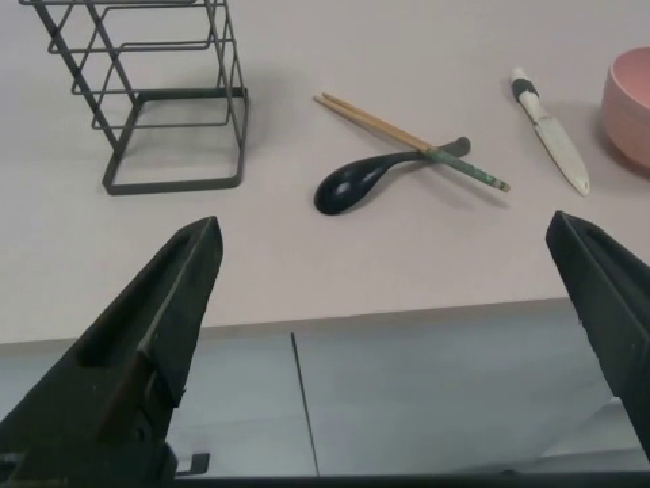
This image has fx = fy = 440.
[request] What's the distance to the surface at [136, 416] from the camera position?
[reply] 79 mm
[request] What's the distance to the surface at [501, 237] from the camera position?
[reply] 348 mm
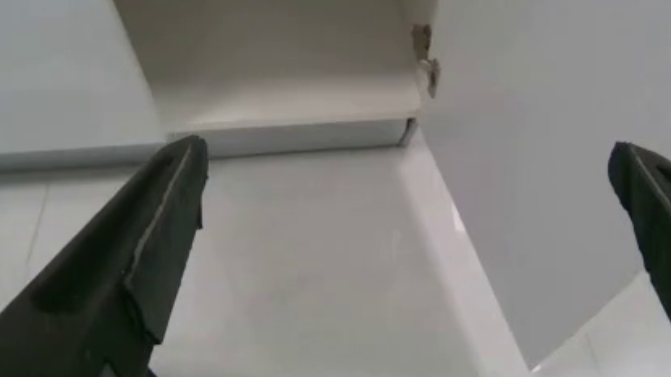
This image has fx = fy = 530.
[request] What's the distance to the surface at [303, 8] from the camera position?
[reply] 849 mm
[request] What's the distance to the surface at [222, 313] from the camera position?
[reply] 721 mm
